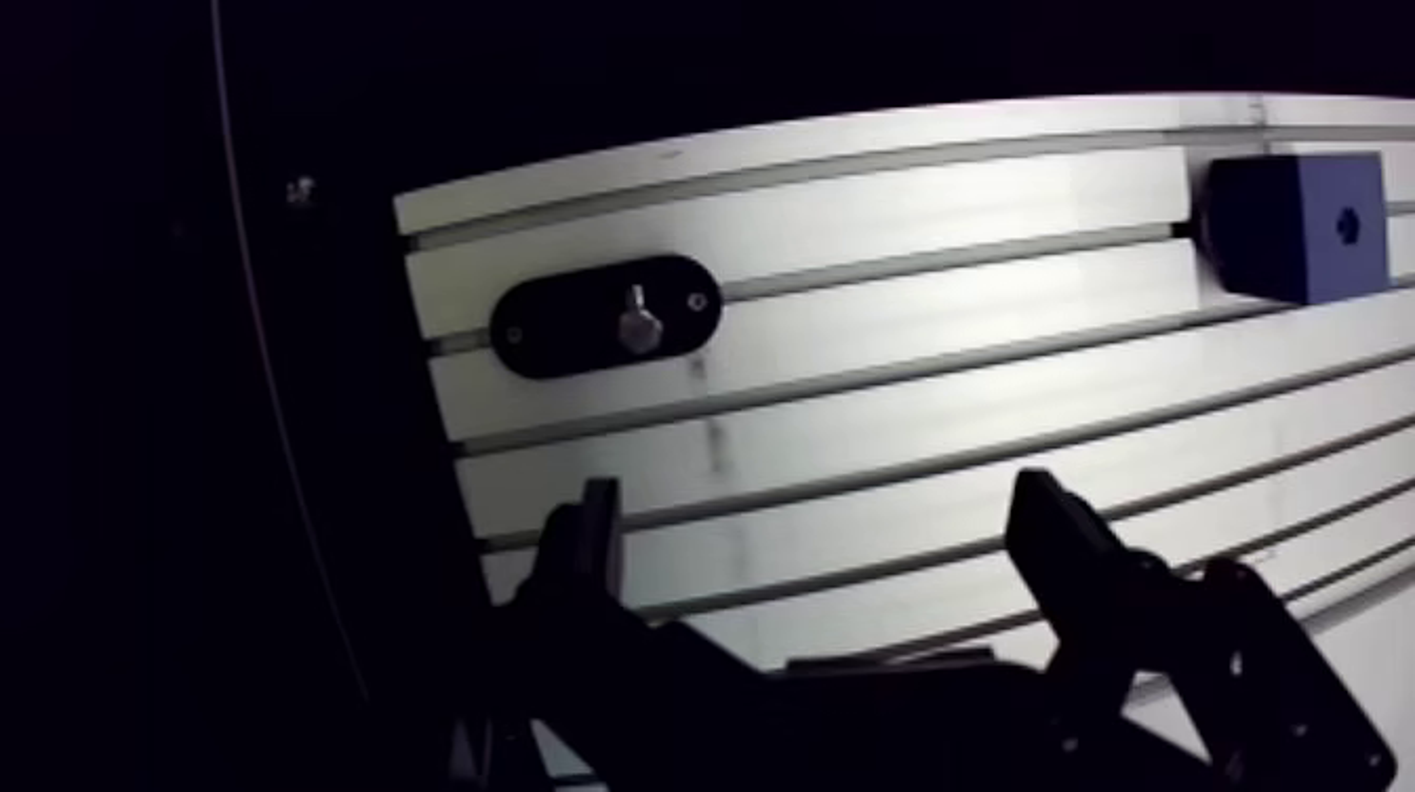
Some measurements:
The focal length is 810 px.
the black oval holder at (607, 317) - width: 4.6 centimeters
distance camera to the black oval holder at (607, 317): 35.0 centimeters
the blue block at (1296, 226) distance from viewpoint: 30.1 centimeters
